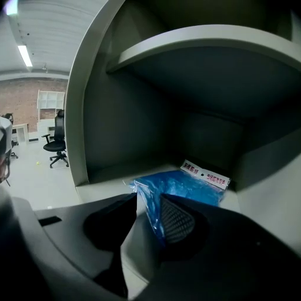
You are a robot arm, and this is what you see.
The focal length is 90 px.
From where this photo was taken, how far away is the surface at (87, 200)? Approximately 101 mm
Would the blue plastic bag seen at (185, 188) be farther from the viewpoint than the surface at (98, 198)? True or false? True
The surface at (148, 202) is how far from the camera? Approximately 119 mm
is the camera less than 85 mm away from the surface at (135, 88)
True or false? False
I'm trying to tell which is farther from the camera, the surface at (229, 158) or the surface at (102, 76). The surface at (229, 158)
